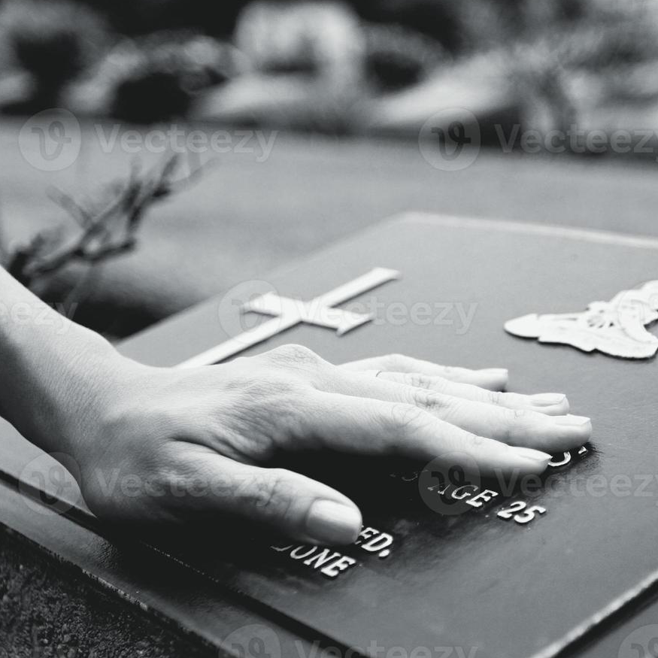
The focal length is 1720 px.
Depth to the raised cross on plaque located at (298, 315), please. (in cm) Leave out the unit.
62.7

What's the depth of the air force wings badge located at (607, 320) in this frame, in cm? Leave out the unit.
57.9

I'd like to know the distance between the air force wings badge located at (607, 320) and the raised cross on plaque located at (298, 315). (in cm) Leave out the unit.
11.9

